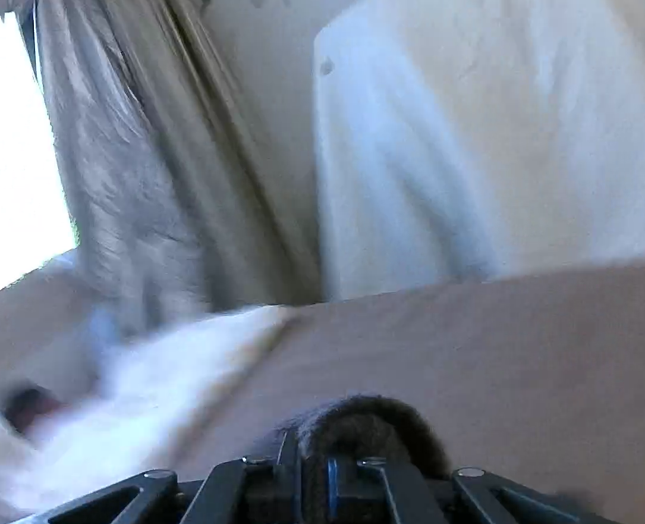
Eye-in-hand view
How far into the scene is the spot at (x=452, y=233), counting from the camera (centimetres)?
82.3 cm.
Quick one: depth of the spot at (x=181, y=19) (centimetres)?
119.8 cm.
So how far away from us is the spot at (x=569, y=9) in this picture (centimetres)?
58.7 cm.
Need to know how much deeper the spot at (x=524, y=146) is than the spot at (x=367, y=499). (in centimetres)
61.5 cm.
